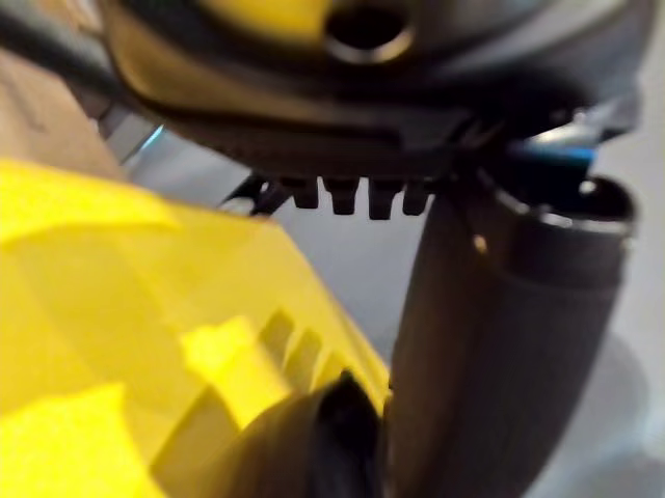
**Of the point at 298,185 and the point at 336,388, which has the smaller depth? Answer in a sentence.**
That's the point at 298,185.

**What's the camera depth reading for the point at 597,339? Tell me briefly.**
Maybe 49 millimeters.

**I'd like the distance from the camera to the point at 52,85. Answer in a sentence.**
It's roughly 206 millimeters from the lens.

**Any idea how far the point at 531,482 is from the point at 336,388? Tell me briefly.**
Looks like 113 millimeters.

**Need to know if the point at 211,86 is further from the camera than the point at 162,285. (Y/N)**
N

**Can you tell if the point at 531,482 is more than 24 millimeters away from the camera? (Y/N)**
Y

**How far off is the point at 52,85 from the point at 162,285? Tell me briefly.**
Approximately 187 millimeters.

